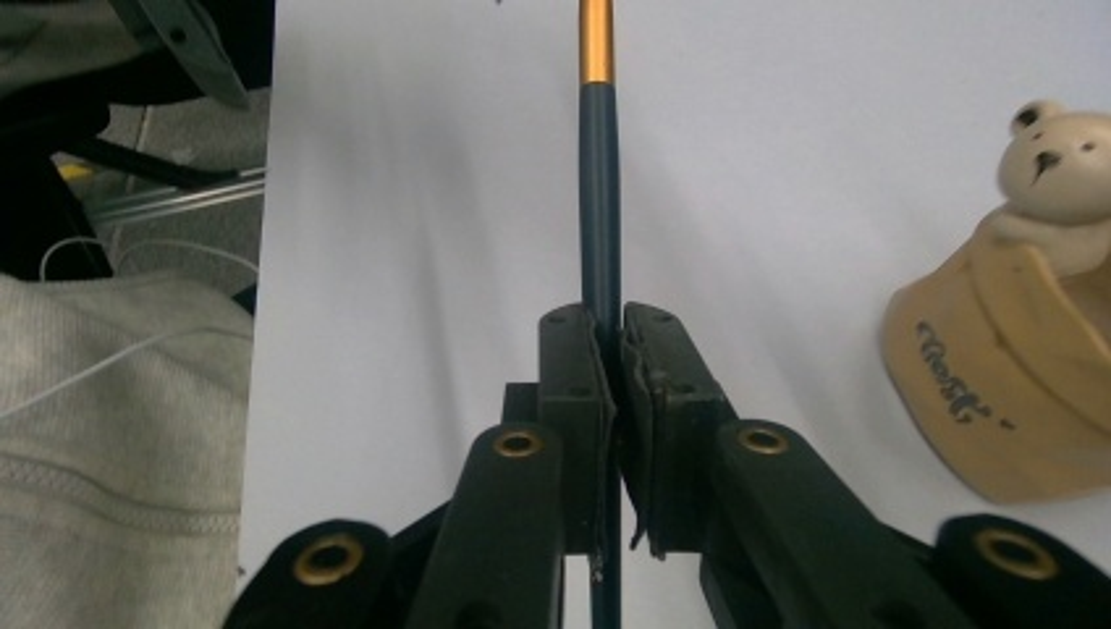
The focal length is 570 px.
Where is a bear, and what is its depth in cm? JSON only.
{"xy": [1052, 216], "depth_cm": 13.3}
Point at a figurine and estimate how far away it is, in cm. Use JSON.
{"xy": [997, 326], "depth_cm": 14.9}
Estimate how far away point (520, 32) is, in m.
0.339
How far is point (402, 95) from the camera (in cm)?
31.3
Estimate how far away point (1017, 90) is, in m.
0.280
